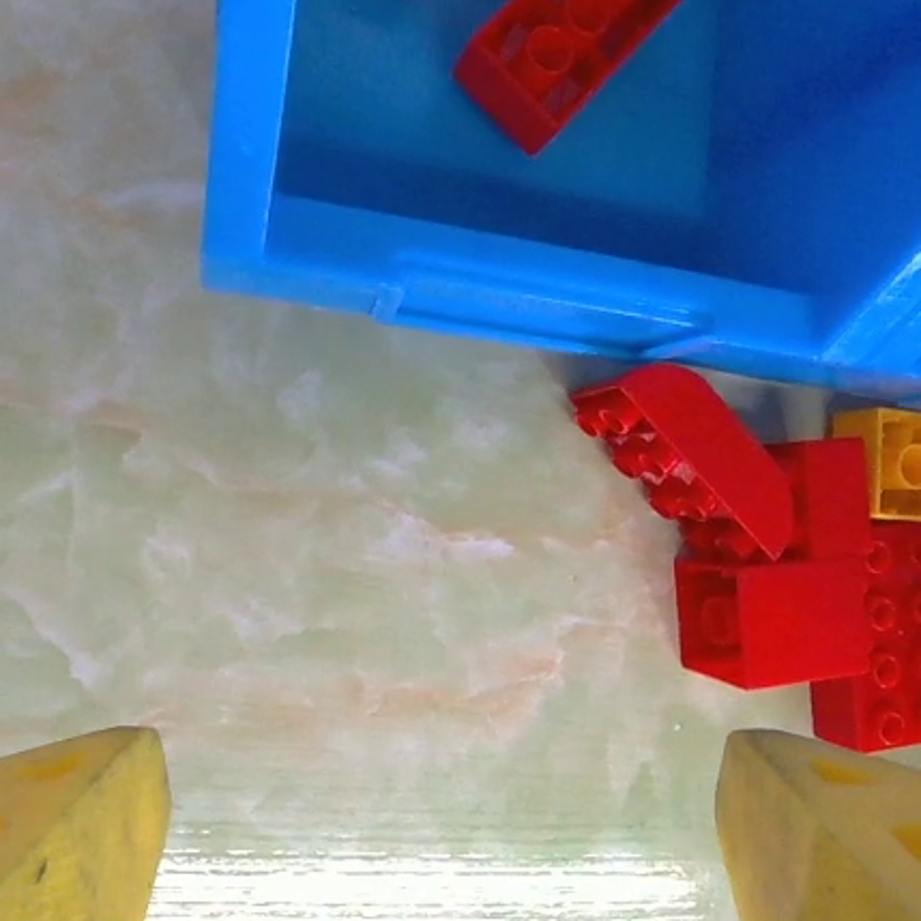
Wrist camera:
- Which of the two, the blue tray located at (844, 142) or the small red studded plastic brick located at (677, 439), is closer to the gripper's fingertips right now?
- the small red studded plastic brick
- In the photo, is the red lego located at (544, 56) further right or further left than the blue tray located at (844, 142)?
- left
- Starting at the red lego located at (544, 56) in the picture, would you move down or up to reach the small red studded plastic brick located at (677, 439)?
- down
